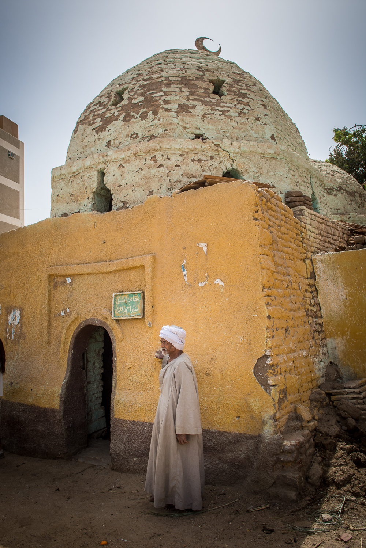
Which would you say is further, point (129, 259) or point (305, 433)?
point (129, 259)

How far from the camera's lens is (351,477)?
3.23 meters

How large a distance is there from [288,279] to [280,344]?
2.77 feet

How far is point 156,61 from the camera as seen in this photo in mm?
7152

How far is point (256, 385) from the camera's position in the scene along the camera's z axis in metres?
3.30

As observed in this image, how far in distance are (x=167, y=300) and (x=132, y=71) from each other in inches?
221

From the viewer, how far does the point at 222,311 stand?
11.8 ft

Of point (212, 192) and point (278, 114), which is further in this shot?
point (278, 114)

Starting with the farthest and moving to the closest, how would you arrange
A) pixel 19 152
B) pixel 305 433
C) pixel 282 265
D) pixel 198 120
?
pixel 19 152 > pixel 198 120 > pixel 282 265 > pixel 305 433

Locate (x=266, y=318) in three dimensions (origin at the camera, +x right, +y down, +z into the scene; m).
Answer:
(0.81, 0.42, 3.36)

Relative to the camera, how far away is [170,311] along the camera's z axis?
3.98 meters

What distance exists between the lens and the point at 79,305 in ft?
16.1

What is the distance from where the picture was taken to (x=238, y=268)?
359 cm

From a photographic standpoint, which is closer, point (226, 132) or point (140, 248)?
point (140, 248)

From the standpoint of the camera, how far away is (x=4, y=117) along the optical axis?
1616cm

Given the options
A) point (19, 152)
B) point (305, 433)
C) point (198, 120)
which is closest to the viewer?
point (305, 433)

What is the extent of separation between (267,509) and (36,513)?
87.4 inches

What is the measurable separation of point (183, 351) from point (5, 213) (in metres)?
14.6

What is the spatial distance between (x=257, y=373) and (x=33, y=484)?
3.01 m

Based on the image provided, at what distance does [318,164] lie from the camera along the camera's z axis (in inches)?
394

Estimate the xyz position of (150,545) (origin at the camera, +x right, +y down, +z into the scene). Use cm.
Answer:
(-25, 212, 272)

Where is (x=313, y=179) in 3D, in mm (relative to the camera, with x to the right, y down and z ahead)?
(2660, -1942, 7129)

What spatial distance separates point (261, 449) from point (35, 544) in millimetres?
2047
